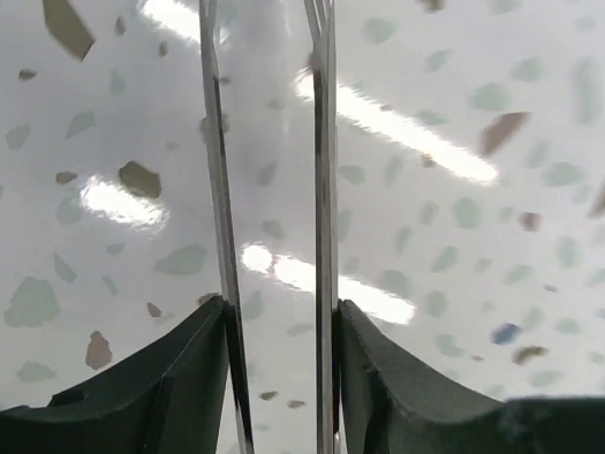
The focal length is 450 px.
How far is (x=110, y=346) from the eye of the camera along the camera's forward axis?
0.701ft

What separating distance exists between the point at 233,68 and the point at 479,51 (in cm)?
10.9

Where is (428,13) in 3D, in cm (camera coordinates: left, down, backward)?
(-5.3, -9.1, -19.0)

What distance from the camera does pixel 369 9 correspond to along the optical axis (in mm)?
186

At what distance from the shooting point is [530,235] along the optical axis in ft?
0.752

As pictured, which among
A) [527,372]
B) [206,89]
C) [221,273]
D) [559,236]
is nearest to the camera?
[206,89]

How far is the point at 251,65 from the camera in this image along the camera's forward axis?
7.33 inches

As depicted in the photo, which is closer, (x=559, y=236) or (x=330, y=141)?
(x=330, y=141)

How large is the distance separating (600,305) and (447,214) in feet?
0.374

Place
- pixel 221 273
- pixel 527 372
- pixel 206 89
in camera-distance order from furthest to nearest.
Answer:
pixel 527 372, pixel 221 273, pixel 206 89

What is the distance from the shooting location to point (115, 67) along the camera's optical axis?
179mm

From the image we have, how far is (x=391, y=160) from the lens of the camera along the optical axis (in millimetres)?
207

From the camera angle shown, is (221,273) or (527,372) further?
(527,372)

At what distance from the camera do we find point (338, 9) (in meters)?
0.184

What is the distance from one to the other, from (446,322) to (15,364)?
214 millimetres

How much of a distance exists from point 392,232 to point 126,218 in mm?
123

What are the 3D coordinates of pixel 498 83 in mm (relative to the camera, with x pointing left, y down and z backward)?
(-89, -65, -203)

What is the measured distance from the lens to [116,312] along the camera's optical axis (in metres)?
0.209

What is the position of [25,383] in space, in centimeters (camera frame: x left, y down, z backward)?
(13.2, 7.5, -21.3)

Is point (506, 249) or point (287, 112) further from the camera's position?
point (506, 249)

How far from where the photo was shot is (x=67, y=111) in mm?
181
